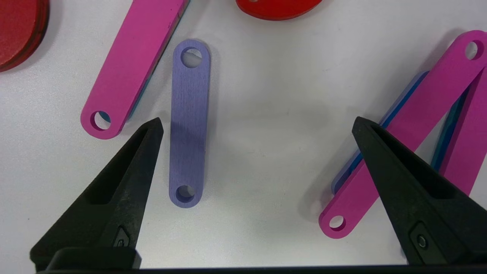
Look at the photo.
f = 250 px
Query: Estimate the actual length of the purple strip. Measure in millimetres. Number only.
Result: 88
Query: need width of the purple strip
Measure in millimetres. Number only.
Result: 19
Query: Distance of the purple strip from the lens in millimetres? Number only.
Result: 126
